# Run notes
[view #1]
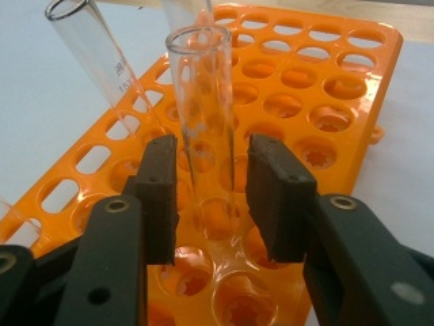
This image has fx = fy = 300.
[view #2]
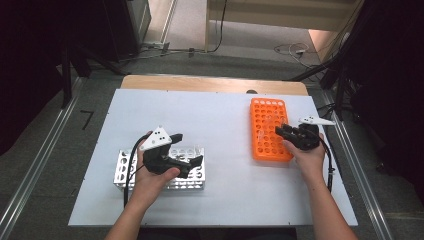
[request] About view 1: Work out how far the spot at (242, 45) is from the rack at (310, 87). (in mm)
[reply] 58
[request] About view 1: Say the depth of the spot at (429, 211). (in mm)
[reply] 163
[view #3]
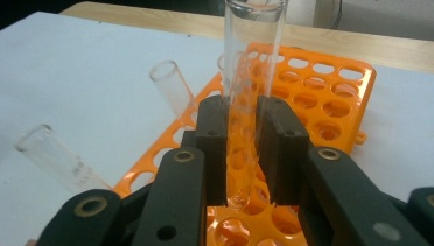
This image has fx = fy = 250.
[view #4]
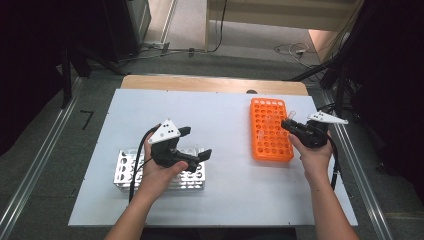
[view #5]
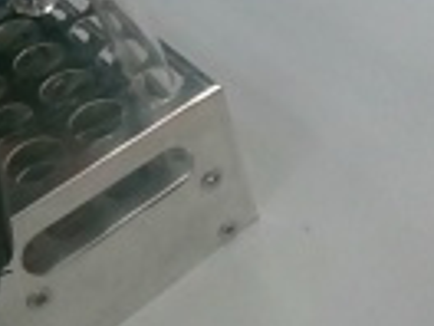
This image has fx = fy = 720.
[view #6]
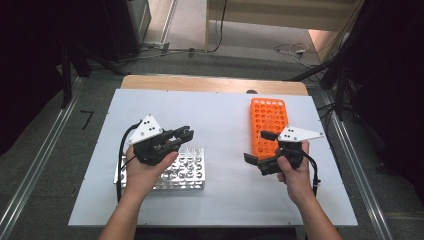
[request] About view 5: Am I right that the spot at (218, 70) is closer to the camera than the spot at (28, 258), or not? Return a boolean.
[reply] false
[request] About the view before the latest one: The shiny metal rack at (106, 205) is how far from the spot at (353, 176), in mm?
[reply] 105
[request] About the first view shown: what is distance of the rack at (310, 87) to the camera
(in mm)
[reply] 153
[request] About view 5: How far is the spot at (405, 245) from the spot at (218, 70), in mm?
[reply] 141
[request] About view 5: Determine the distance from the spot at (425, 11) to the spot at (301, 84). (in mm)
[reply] 80
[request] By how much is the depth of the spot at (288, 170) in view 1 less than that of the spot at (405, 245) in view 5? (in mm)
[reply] 186
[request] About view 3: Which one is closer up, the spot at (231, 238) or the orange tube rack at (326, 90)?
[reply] spot at (231, 238)
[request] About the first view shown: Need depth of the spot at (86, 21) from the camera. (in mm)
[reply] 87
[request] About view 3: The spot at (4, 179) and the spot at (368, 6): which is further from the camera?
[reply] spot at (368, 6)
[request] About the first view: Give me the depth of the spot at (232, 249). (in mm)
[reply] 108
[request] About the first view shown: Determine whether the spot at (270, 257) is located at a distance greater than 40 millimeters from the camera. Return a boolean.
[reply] true
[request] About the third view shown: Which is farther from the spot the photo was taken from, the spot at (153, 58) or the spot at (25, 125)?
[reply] spot at (153, 58)
